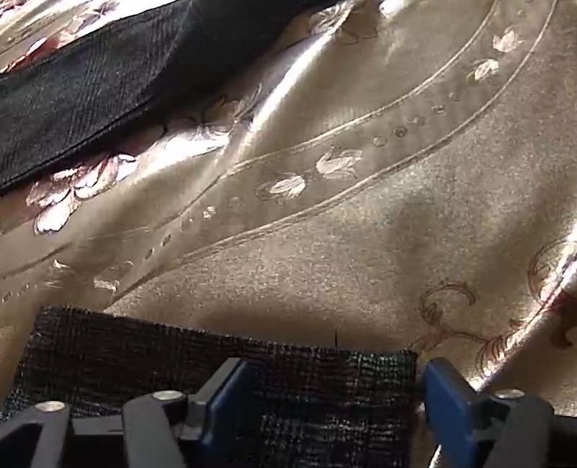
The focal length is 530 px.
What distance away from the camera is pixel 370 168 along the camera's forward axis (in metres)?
0.191

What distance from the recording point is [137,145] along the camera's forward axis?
25.3cm

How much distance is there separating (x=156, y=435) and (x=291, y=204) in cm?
12.2

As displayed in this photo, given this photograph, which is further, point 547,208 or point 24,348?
point 24,348

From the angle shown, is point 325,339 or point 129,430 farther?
point 325,339

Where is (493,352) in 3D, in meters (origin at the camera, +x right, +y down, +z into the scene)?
(0.056, 0.033, 0.137)

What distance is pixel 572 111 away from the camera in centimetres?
17.5

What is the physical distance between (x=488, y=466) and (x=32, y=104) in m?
0.356

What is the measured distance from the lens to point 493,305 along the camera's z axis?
145 mm

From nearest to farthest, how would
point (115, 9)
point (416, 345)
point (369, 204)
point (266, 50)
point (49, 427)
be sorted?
point (49, 427) → point (416, 345) → point (369, 204) → point (266, 50) → point (115, 9)

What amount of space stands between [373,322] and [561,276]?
5.7 centimetres

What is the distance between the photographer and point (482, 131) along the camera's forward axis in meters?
0.185

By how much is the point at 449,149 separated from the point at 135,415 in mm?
144

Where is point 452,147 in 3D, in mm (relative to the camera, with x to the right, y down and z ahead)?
(59, -31, 185)

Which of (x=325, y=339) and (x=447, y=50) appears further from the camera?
(x=447, y=50)

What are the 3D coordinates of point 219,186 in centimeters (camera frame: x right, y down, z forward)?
(-2.7, -1.9, 21.0)

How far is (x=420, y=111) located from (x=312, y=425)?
0.127 metres

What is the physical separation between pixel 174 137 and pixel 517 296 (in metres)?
0.168

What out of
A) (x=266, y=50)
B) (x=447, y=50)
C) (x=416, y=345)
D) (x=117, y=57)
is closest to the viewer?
(x=416, y=345)

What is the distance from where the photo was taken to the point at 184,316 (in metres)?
0.175

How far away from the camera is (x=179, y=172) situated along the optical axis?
22.5 cm

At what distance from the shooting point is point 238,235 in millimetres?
190

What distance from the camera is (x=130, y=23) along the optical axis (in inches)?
14.12
